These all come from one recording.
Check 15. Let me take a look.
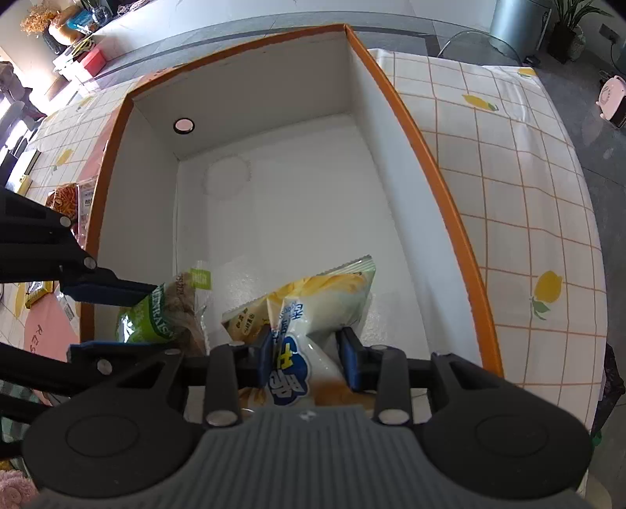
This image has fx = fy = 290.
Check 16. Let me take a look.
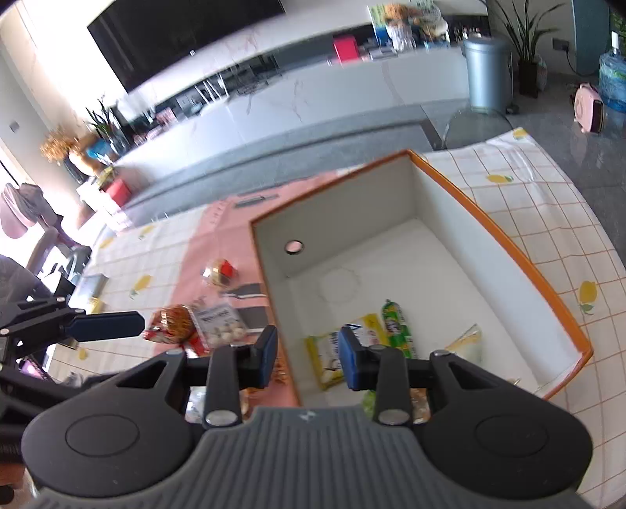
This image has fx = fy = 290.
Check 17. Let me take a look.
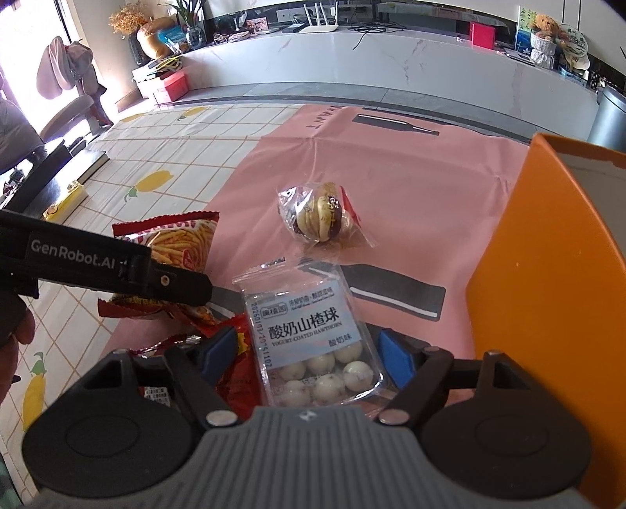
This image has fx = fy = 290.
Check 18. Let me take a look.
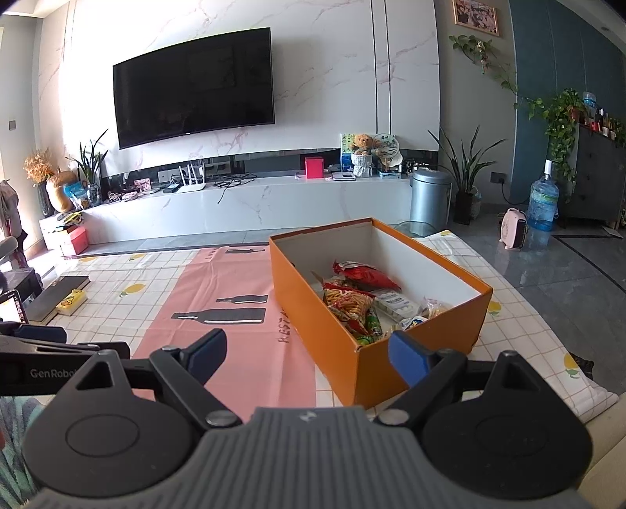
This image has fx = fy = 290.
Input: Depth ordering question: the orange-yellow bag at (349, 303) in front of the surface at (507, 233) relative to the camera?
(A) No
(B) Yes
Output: B
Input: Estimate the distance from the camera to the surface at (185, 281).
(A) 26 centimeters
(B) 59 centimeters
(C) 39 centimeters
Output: B
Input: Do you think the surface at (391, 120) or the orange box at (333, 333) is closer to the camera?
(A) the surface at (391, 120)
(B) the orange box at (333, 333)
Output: B
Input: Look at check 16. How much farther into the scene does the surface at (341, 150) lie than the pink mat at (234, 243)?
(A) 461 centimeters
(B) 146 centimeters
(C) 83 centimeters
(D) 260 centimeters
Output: C
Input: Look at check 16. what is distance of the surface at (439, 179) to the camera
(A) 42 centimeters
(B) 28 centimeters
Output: B
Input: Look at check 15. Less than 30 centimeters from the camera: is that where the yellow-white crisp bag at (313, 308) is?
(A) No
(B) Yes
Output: B
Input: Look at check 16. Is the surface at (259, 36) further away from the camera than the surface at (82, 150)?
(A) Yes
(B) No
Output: B
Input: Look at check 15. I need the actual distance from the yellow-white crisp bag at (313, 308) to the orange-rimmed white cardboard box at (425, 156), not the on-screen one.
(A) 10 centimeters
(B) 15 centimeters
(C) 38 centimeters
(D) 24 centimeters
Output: A
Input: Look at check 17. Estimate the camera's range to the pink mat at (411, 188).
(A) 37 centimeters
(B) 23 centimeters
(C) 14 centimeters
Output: B
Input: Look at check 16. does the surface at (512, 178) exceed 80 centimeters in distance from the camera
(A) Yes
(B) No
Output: B
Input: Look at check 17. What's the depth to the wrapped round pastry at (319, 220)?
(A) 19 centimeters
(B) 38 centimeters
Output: A
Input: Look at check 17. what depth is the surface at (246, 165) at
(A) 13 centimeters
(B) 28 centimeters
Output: B
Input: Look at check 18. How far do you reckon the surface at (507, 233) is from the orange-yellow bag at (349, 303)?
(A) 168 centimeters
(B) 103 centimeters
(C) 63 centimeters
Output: A
